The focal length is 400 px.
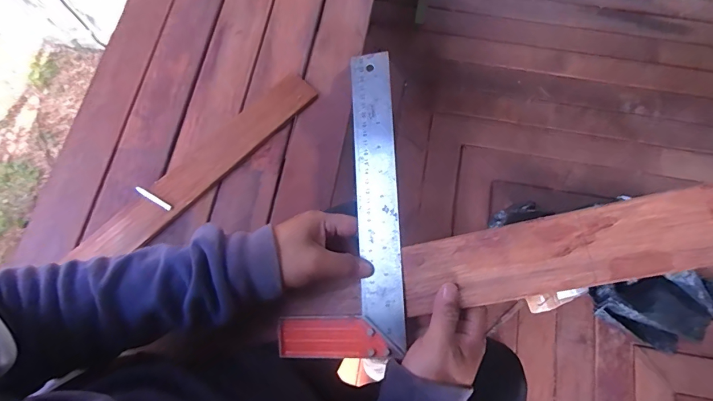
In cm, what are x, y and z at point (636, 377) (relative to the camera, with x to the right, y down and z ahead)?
(66.1, 41.8, 95.4)

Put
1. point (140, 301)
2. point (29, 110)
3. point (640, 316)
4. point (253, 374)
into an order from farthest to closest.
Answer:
point (29, 110) → point (640, 316) → point (253, 374) → point (140, 301)

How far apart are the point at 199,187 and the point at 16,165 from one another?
2.289 metres

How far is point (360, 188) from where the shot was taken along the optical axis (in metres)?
0.407

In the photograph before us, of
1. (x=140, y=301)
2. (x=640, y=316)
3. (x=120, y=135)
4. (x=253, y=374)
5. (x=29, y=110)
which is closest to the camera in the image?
(x=140, y=301)

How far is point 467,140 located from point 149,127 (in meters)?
0.811

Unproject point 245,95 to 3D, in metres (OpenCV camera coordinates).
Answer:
(-0.192, -0.180, 0.698)

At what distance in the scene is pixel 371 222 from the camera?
0.399 meters

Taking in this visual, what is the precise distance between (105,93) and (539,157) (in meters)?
1.024

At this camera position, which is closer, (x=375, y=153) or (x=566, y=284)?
(x=566, y=284)

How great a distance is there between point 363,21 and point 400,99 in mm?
402

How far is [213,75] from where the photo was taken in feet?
2.357

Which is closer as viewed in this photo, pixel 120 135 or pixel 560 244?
pixel 560 244

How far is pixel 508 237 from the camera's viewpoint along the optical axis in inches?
14.41

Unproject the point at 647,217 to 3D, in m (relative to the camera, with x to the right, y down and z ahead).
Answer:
(0.243, 0.014, 0.338)

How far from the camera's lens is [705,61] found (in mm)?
1271

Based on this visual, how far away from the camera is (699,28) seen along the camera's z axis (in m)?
1.289

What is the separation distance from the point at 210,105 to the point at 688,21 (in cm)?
150.1

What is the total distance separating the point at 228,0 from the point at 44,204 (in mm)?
485

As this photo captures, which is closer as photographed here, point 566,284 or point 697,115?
point 566,284

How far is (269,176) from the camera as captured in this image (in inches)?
26.10

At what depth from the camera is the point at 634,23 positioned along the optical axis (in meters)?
1.305

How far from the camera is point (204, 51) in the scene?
29.14 inches
